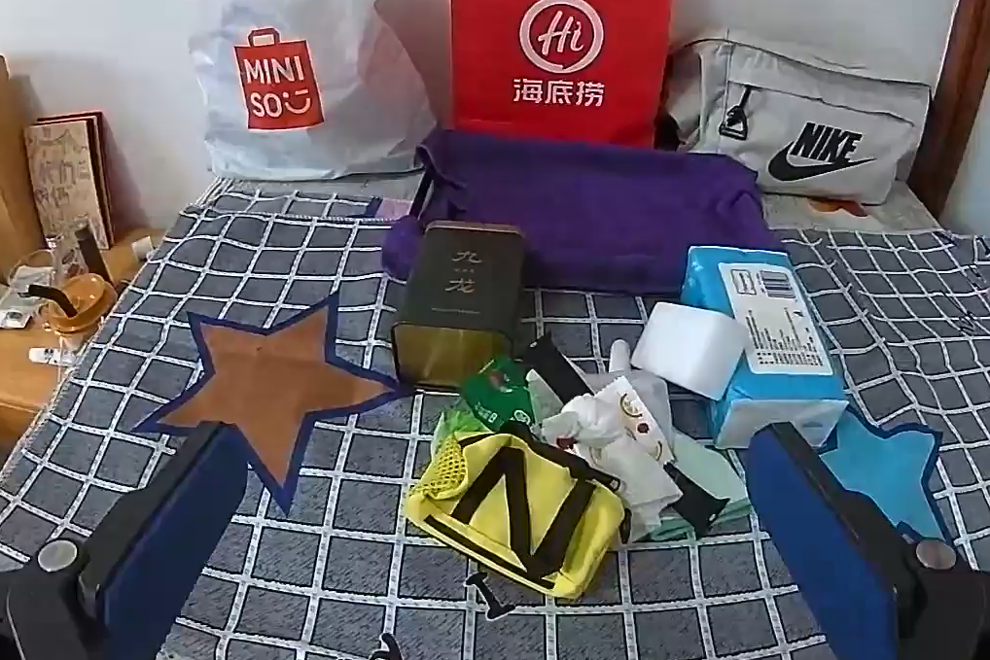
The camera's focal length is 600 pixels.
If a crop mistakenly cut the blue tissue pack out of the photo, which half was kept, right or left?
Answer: Left.
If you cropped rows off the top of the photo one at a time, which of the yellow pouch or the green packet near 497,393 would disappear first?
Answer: The green packet.
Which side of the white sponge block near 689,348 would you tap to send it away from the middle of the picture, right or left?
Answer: Left.
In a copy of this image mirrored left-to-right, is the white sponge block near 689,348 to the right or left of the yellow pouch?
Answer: Left.
